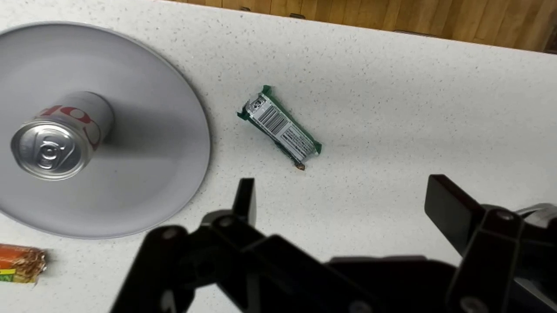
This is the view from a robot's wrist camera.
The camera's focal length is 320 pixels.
> I need the width of the can. Answer in a sentence.
The estimated width of the can is 5.9 centimeters.
> Who's closer to the camera, the snack packet or the can? Answer in a sentence.
Checking the snack packet against the can, the one with less depth is the can.
> So how far away from us is the counter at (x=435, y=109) in this picture? Answer in a sentence.
The distance between the lens and the counter is 47.3 centimeters.
